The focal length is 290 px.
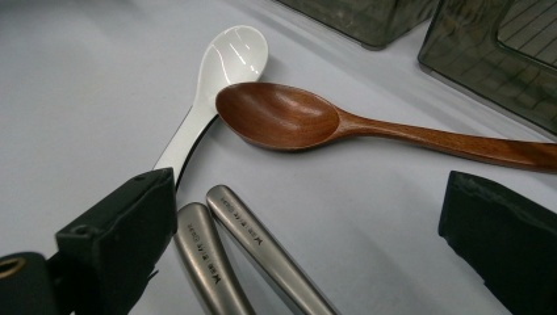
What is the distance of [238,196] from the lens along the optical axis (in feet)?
0.448

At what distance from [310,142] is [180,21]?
0.175 m

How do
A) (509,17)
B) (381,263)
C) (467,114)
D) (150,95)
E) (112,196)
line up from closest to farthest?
(112,196)
(381,263)
(509,17)
(467,114)
(150,95)

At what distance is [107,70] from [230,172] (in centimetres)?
13.7

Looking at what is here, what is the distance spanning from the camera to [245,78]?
0.167m

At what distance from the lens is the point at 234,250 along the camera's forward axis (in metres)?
0.121

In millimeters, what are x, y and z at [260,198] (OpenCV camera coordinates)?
(-8, 19, 135)

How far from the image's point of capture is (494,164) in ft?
0.451

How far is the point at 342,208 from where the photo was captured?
129 mm

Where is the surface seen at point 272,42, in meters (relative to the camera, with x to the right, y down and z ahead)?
(-0.004, -0.085, 0.212)

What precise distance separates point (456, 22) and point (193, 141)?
0.152m

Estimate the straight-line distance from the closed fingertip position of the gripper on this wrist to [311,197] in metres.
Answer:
0.025

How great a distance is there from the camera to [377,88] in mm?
175

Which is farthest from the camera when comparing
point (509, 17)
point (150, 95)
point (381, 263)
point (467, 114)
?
point (150, 95)

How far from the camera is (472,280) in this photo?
10.8 centimetres

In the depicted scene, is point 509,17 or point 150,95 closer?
point 509,17

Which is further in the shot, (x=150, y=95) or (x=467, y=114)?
(x=150, y=95)

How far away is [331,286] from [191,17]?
0.235 meters

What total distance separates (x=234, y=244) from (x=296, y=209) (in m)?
0.031

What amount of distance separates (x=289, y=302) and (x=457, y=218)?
0.214ft

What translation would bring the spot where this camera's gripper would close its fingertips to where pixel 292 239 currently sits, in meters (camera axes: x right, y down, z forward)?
(-0.003, 0.029, 0.010)

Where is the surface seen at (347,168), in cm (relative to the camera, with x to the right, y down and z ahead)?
(3.4, 0.6, 14.1)

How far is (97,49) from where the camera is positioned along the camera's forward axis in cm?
22.3

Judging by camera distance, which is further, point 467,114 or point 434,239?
point 467,114

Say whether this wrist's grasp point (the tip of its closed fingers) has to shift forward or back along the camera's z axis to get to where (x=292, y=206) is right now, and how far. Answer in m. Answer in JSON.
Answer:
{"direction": "forward", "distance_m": 0.019}

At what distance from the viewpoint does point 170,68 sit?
20.1 cm

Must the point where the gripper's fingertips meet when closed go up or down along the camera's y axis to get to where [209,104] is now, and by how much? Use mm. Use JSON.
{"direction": "up", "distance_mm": 36}
